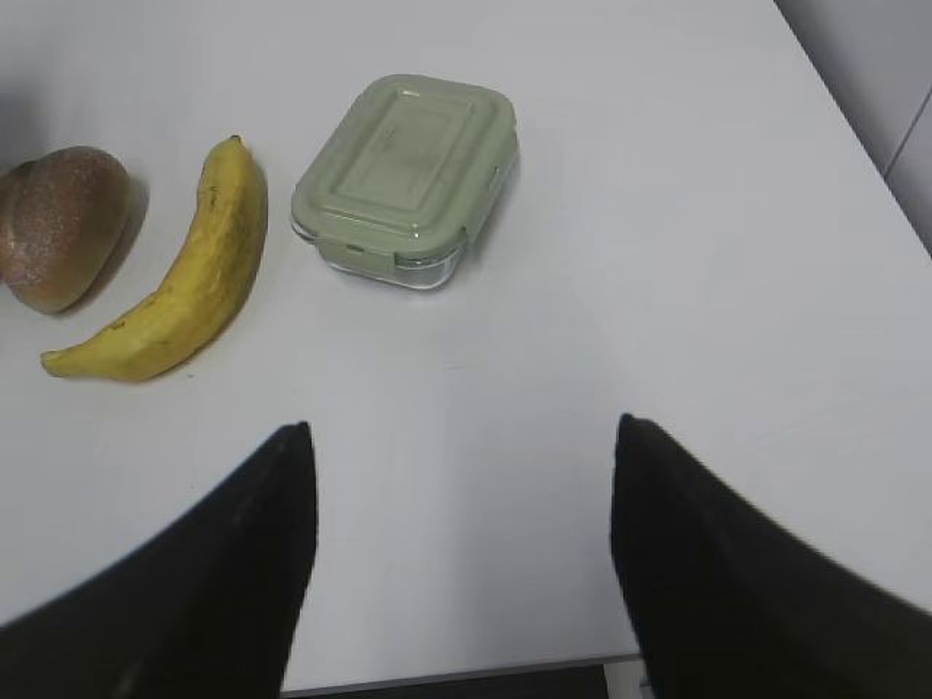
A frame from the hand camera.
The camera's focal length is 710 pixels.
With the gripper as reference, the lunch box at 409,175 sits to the left.
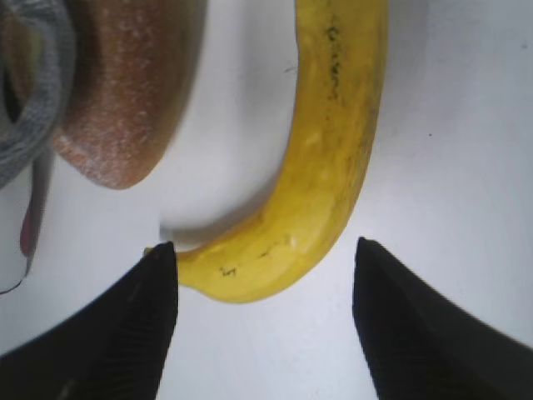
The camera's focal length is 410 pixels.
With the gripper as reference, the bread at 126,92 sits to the left.
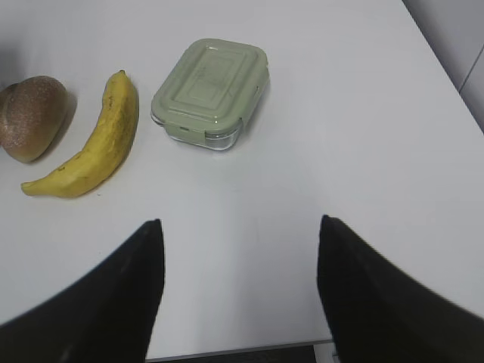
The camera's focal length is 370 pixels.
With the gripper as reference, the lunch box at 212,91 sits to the left.
